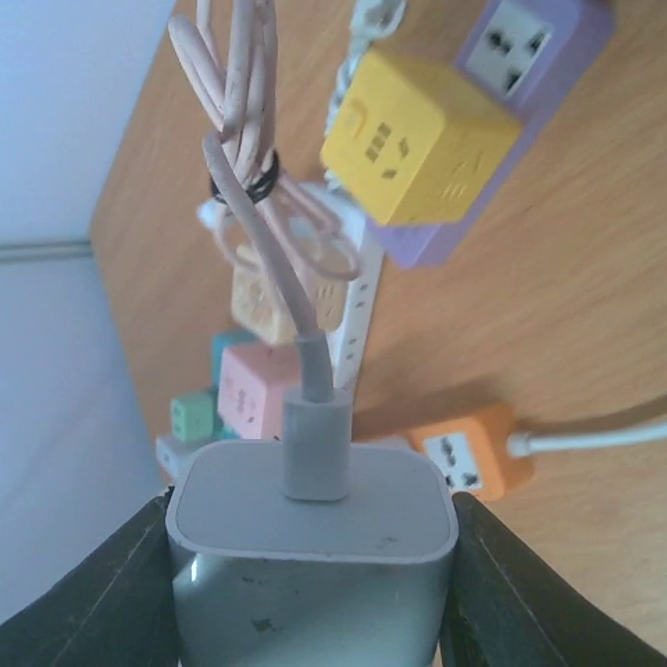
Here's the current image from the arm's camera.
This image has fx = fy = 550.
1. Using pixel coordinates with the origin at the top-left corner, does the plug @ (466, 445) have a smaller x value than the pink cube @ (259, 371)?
no
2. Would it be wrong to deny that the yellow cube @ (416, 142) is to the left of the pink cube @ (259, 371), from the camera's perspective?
no
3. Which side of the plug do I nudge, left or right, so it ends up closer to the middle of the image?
right
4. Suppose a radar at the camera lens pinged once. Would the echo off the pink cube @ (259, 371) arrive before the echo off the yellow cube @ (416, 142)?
no
